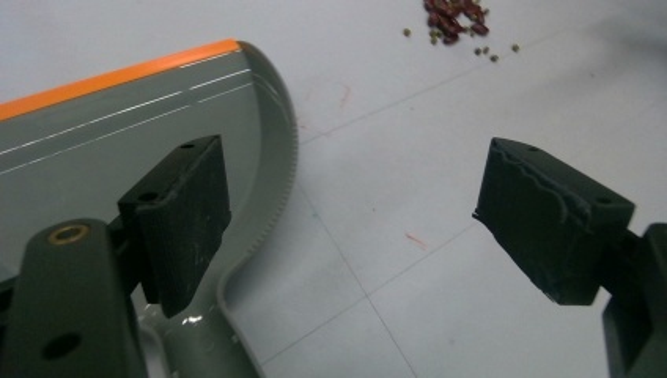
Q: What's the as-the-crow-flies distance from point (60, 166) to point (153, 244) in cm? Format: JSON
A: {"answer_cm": 14.4}
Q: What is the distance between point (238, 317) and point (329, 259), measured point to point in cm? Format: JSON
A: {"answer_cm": 5.2}
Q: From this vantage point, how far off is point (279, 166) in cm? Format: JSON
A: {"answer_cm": 18.7}
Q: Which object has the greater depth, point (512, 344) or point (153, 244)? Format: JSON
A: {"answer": "point (512, 344)"}
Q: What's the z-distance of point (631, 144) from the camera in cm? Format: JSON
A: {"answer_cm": 24.5}
